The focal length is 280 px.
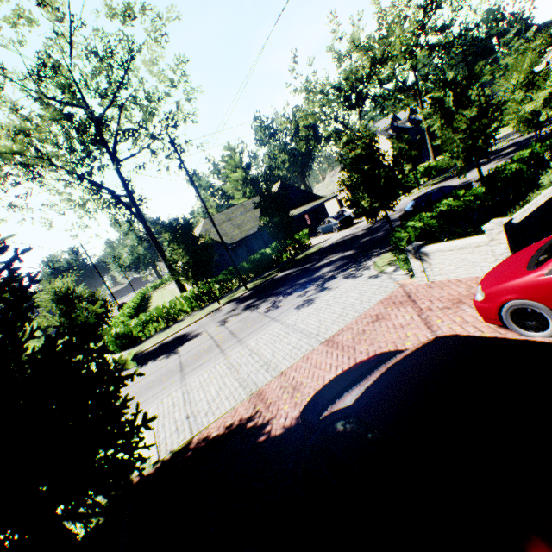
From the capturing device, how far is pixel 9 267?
15.3 ft

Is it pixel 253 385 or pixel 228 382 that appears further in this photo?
pixel 228 382

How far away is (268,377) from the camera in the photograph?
838 centimetres

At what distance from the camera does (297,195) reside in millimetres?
37500

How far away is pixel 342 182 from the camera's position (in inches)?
508

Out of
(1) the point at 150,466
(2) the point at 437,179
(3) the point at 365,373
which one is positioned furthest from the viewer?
(2) the point at 437,179

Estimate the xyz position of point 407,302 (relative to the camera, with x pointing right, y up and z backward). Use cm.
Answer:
(400, -80, -840)

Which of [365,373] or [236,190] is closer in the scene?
[365,373]

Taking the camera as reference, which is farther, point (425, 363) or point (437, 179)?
point (437, 179)

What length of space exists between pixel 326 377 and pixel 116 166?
22516 mm

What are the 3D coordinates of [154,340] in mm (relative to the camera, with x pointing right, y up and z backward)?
(-8459, -4485, -19266)

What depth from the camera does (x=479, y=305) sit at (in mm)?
4910

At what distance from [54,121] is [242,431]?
20.9m

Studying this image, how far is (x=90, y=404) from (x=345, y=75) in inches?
1189

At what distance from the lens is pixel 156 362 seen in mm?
14672

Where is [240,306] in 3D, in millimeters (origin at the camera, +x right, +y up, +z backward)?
(-2310, -1976, -17812)

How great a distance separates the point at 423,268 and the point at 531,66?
2035 centimetres

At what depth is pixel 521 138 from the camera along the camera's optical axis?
105ft

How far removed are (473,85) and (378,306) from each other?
14.0 metres

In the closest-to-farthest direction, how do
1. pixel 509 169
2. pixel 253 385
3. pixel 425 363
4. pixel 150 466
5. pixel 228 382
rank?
pixel 425 363 → pixel 150 466 → pixel 253 385 → pixel 228 382 → pixel 509 169

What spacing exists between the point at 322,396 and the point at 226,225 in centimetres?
3407

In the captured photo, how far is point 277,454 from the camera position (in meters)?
4.93

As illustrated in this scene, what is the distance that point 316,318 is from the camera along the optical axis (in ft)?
34.9
